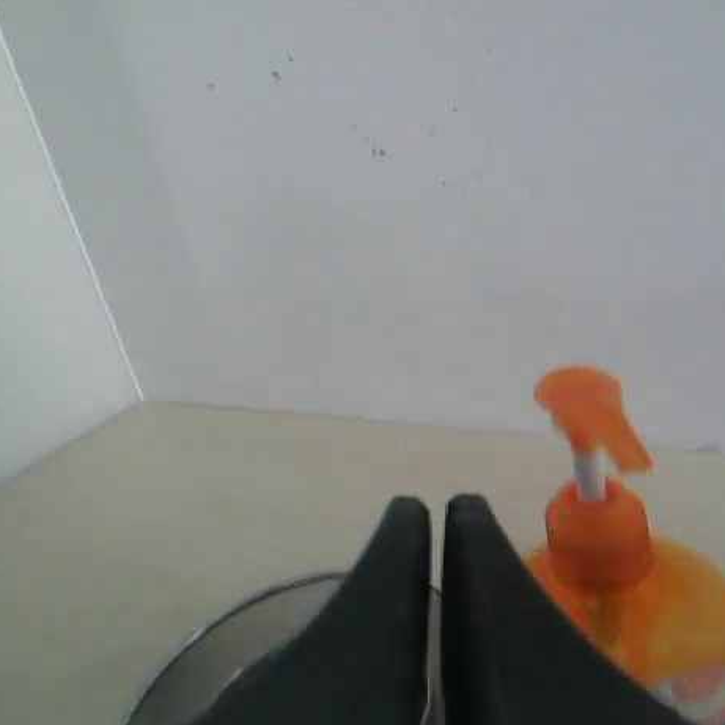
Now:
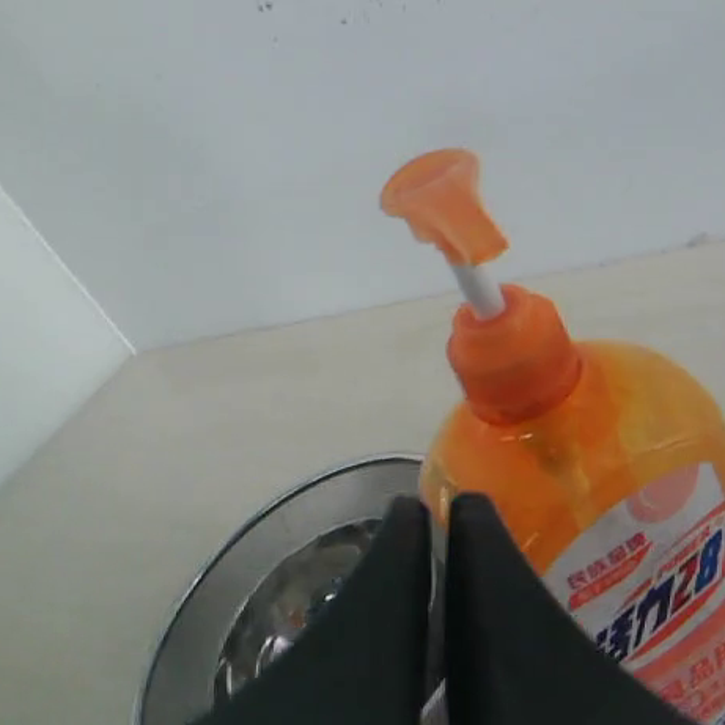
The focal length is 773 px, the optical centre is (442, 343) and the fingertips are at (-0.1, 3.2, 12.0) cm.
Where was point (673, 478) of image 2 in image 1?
[710, 672]
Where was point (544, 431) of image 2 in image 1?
[610, 606]
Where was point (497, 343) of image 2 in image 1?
[592, 524]
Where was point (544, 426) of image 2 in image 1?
[611, 602]
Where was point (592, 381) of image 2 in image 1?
[659, 576]
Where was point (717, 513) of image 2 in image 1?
out of view
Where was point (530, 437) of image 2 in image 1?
[597, 608]
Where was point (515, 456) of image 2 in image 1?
[580, 620]
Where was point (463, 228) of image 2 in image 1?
[614, 442]
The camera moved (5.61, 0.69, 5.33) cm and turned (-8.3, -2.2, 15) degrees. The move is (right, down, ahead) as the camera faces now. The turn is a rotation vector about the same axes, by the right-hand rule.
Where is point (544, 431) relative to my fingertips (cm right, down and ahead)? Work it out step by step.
In image 1: (610, 606)
Lens distortion: small
Corrected for the turn = (610, 606) rotated by (8.3, 2.2, -15) degrees = (682, 435)
Disparity in x = 682 - 544 = 138 px
Pixels from centre = 682 - 442 = 240 px
Depth = (focal length * move right - pixels from centre * move ahead) / disparity = (773 * 5.61 - 240 * 5.33) / 138 = (4336.53 - 1279.2) / 138 = 3057.33 / 138 = 22.2 cm
Right of the camera = (x - centre x) * depth / focal length = (544 - 442) * 22.2 / 773 = 2.9 cm
Down from the camera = (y - centre y) * depth / focal length = (431 - 343) * 22.2 / 773 = 2.5 cm
Offset = (right, down, depth) - fingertips = (2.9, 2.5, 22.2) - (-0.1, 3.2, 12.0) = (3.0, -0.7, 10.2) cm
Between the fingers? no
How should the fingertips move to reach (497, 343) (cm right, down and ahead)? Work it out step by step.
In image 1: (592, 524)
Lens distortion: small
Corrected for the turn = (592, 524) rotated by (8.3, 2.2, -15) degrees = (647, 363)
Disparity in x = 647 - 497 = 150 px
Pixels from centre = 647 - 442 = 205 px
Depth = (focal length * move right - pixels from centre * move ahead) / disparity = (773 * 5.61 - 205 * 5.33) / 150 = (4336.53 - 1092.65) / 150 = 3243.88 / 150 = 21.6 cm
Right of the camera = (x - centre x) * depth / focal length = (497 - 442) * 21.6 / 773 = 1.5 cm
Down from the camera = (y - centre y) * depth / focal length = (343 - 343) * 21.6 / 773 = 0.0 cm
Offset = (right, down, depth) - fingertips = (1.5, 0.0, 21.6) - (-0.1, 3.2, 12.0) = (1.6, -3.2, 9.6) cm
Between the fingers? no
